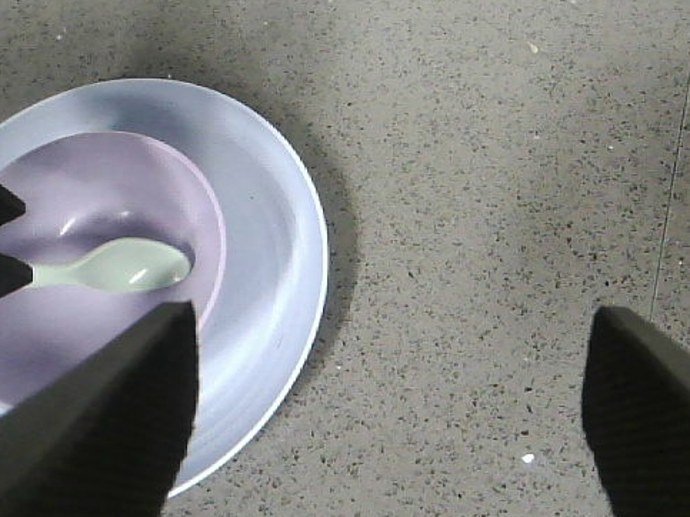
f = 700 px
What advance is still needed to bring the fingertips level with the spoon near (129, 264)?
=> about 0.221 m
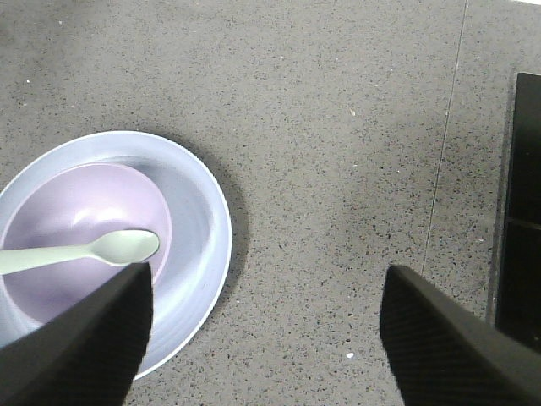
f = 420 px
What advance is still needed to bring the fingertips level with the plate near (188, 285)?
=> about 0.206 m
